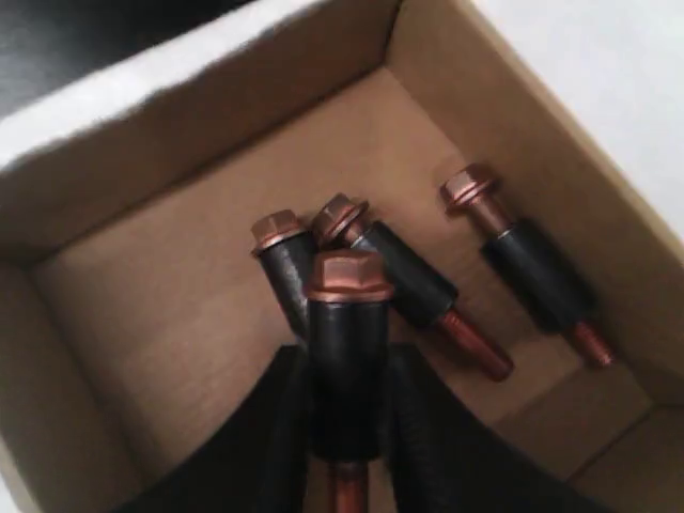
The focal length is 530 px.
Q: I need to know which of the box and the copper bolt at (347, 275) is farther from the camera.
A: the box
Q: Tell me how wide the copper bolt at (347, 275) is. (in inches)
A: 0.6 inches
